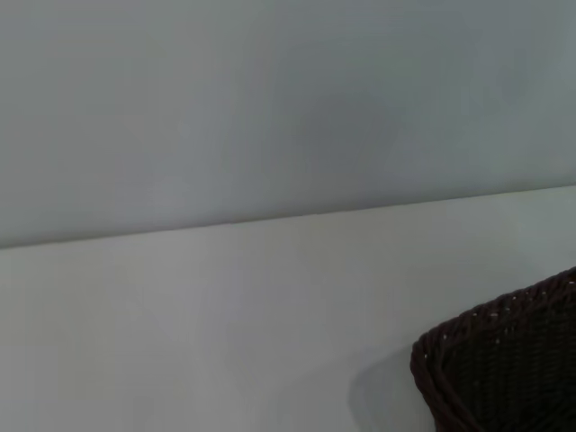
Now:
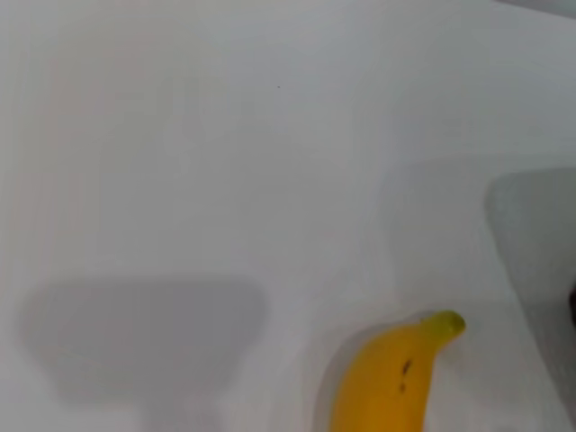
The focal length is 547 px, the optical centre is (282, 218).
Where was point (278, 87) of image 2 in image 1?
[161, 354]
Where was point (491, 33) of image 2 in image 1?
[332, 243]
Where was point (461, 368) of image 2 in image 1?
out of view
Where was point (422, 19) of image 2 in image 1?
[274, 250]
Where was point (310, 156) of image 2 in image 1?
[196, 410]
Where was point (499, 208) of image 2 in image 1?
[367, 402]
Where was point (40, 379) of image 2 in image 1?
out of view
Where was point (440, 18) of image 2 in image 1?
[288, 244]
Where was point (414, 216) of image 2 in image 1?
out of view
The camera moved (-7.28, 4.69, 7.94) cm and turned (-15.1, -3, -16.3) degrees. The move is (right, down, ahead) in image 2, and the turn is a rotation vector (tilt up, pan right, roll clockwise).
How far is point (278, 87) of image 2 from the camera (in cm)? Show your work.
In image 1: (161, 354)
Lens distortion: small
With the camera's turn undone = (161, 354) rotated by (15.1, 3, 16.3) degrees = (181, 174)
Disparity in x = 181 − 278 = -97 px
Pixels from centre = 181 − 282 = -101 px
Depth = (focal length × move right − pixels from centre × move ahead) ÷ disparity = (547 × (-7.28) − (-101) × 7.94) ÷ (-97) = (-3982.16 − (-801.94)) ÷ (-97) = -3180.22 ÷ (-97) = 32.8 cm
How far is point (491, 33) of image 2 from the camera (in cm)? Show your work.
In image 1: (332, 243)
Lens distortion: small
With the camera's turn undone = (332, 243) rotated by (15.1, 3, 16.3) degrees = (374, 116)
Disparity in x = 374 − 491 = -117 px
Pixels from centre = 374 − 282 = 92 px
Depth = (focal length × move right − pixels from centre × move ahead) ÷ disparity = (547 × (-7.28) − 92 × 7.94) ÷ (-117) = (-3982.16 − 730.48) ÷ (-117) = -4712.64 ÷ (-117) = 40.3 cm
